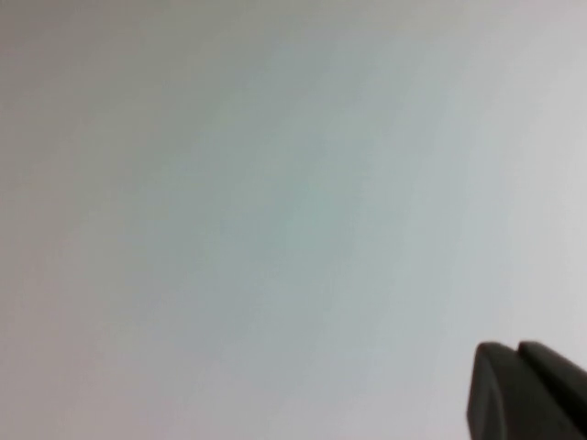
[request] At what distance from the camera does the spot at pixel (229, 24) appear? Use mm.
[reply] 636
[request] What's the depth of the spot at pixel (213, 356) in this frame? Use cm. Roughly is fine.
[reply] 64
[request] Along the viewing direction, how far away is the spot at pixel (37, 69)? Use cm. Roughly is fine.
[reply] 64
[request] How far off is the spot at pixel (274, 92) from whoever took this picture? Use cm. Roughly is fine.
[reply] 64
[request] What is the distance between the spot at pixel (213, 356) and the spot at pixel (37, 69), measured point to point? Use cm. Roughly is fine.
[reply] 39
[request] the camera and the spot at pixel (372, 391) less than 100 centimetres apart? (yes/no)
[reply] yes
